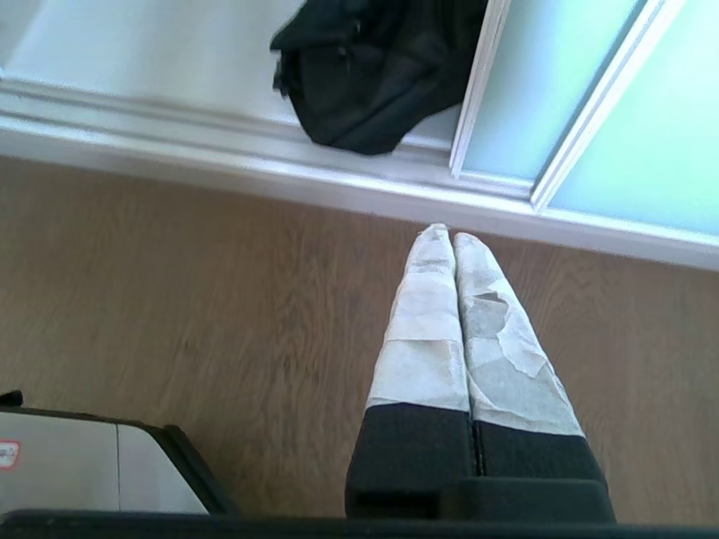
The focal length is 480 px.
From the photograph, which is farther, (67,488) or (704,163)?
(704,163)

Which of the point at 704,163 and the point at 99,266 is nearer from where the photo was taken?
the point at 704,163

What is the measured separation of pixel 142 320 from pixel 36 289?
173 mm

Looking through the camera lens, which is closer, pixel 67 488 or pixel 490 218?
pixel 67 488

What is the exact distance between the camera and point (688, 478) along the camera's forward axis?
2.203 ft

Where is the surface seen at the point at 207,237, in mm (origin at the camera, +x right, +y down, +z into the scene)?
(-245, -52, 808)

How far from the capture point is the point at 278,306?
0.77 m

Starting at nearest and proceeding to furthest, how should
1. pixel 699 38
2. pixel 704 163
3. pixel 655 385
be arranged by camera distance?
1. pixel 699 38
2. pixel 704 163
3. pixel 655 385

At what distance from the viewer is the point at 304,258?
2.603 ft

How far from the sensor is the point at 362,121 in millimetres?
658

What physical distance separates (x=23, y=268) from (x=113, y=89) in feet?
1.04

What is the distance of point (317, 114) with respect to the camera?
27.20 inches

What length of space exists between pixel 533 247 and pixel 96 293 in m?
0.70

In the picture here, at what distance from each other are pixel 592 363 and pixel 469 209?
31.3 centimetres

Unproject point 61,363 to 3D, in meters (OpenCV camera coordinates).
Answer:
(-0.430, 0.136, 0.739)

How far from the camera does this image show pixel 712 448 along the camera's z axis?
68.6cm

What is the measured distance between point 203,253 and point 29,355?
280 millimetres

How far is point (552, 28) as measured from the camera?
1.579 ft

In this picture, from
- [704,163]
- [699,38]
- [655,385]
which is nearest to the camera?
[699,38]

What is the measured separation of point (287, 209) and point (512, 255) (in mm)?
385

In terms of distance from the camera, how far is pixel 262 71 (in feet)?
2.73

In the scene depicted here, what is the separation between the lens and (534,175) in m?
0.72

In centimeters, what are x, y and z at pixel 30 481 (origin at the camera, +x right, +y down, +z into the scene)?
(-28.6, 18.5, 44.6)
